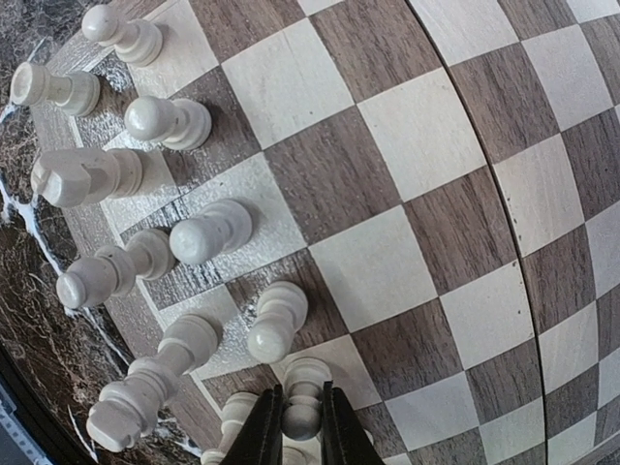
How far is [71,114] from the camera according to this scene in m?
0.10

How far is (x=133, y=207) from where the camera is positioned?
0.10 meters

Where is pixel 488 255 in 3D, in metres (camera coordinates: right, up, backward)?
(0.056, -0.007, -0.089)

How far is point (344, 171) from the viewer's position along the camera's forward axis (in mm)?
91

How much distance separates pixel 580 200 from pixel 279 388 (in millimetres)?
112

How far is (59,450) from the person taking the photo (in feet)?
0.61

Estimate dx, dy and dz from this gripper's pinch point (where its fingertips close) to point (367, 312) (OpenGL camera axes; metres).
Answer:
(0.020, 0.028, -0.004)

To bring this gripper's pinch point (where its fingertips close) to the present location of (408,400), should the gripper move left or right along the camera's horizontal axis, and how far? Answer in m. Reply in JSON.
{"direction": "right", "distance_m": 0.037}

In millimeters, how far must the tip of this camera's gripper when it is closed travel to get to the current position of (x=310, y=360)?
14

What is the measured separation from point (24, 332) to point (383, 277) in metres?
0.22

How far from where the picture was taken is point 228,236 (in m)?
0.09

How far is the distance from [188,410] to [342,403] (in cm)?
7.4

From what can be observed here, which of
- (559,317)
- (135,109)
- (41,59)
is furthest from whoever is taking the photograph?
(41,59)

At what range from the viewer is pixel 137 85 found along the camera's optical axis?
0.309ft

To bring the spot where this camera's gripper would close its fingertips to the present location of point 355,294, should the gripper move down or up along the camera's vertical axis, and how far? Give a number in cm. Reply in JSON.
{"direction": "up", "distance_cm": 3.4}

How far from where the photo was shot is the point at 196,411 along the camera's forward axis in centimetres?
11.7

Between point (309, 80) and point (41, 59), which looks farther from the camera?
point (41, 59)

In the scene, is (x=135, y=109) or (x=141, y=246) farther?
(x=141, y=246)

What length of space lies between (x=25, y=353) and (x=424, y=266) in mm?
250

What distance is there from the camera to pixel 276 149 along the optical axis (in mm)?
92

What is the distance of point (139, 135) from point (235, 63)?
0.04 m

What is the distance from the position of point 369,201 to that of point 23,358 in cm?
25.0

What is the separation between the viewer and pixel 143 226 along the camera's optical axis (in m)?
0.10

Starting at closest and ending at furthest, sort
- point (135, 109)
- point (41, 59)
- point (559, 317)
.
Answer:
point (135, 109) < point (559, 317) < point (41, 59)

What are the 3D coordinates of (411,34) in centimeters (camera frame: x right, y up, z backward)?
(3.2, 5.7, -8.0)

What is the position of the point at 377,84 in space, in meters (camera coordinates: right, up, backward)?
(0.021, 0.041, -0.084)
